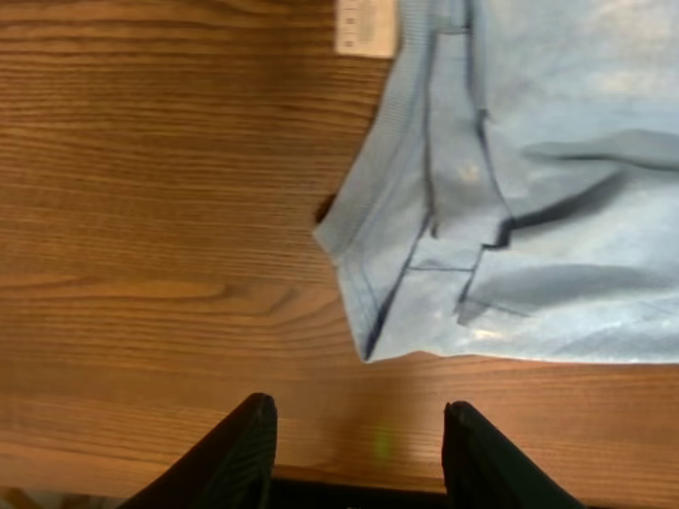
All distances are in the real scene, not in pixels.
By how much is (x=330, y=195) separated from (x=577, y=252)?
13.0 cm

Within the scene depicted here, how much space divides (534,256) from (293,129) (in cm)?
13.8

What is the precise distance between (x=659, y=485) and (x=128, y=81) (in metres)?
0.435

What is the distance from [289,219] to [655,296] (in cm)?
20.1

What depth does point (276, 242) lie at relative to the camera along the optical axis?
255mm

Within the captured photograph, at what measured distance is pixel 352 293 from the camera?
0.864 feet

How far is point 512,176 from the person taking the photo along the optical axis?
21.5cm

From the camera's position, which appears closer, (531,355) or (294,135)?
(294,135)

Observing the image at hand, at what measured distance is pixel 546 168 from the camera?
0.690 feet

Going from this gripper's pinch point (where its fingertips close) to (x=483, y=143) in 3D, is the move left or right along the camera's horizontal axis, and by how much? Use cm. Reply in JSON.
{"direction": "right", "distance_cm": 6.2}

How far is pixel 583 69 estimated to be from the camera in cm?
18.5

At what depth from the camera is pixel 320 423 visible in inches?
13.32

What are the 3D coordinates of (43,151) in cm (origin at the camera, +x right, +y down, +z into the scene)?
(-15.4, -5.3, 24.5)

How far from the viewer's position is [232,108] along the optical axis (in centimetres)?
21.7

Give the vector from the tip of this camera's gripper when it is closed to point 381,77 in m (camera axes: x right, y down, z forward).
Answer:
(0.014, -0.111, 0.104)

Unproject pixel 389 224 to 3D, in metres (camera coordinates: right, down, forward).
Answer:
(0.026, -0.016, 0.239)

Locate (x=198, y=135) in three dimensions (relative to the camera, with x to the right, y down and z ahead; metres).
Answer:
(-0.068, -0.058, 0.227)

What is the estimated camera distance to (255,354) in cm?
30.7

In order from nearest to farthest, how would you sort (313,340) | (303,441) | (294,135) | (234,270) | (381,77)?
(381,77) < (294,135) < (234,270) < (313,340) < (303,441)

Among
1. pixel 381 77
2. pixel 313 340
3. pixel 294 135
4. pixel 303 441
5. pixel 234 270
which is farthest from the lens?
pixel 303 441

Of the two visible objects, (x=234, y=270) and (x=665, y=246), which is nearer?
(x=665, y=246)

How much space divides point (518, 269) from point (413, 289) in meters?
0.057

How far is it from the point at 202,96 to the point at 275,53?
0.135ft

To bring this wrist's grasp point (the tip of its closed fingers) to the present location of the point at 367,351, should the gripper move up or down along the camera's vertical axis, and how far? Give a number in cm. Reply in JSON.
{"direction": "down", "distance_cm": 2.6}

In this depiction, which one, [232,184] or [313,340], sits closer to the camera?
[232,184]

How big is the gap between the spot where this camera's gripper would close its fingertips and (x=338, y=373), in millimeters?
217

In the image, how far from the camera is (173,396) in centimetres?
34.4
